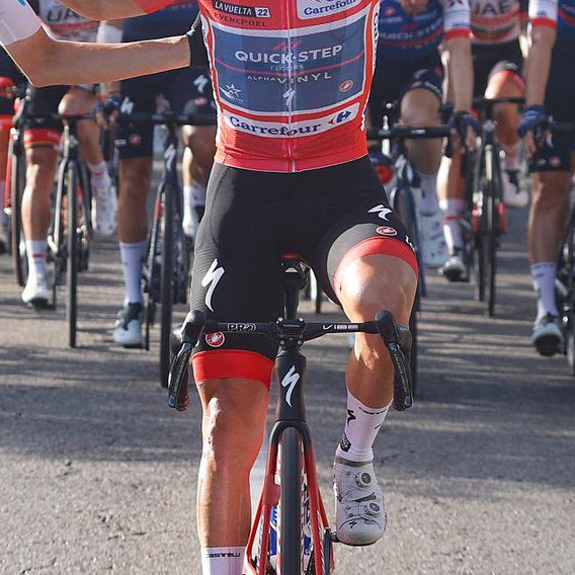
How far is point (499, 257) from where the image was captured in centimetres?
1424

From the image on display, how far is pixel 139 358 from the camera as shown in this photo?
9948mm

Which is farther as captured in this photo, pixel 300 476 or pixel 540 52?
pixel 540 52

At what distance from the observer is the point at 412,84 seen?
10546mm

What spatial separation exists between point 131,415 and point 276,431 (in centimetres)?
425

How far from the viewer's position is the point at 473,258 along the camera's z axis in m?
13.6

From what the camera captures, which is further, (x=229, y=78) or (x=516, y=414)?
(x=516, y=414)

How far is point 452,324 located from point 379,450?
3.27m

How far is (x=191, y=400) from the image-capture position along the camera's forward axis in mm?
9177

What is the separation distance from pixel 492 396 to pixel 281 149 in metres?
4.40

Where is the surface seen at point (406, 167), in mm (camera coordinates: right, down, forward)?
(660, -666, 9972)

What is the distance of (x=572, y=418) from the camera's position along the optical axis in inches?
339

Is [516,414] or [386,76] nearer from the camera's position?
[516,414]

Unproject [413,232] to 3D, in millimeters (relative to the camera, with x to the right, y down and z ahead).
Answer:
(676, -296, 9647)

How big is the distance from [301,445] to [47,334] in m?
6.49

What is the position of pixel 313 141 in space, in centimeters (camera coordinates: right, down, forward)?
(7, -40, 494)

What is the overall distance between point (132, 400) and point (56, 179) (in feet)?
10.4

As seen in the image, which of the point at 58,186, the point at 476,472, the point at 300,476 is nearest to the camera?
the point at 300,476

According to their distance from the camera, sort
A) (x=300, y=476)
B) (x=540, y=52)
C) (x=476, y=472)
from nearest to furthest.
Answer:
(x=300, y=476)
(x=476, y=472)
(x=540, y=52)

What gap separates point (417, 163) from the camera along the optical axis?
1078 cm

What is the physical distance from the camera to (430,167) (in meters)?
10.8

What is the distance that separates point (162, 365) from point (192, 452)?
1082 millimetres

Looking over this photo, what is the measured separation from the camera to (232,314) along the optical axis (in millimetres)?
4766
